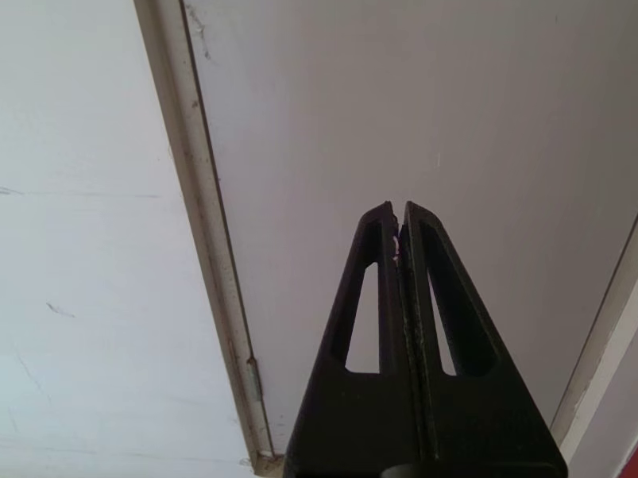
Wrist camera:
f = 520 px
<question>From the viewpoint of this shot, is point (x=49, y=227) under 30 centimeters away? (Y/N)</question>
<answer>N</answer>
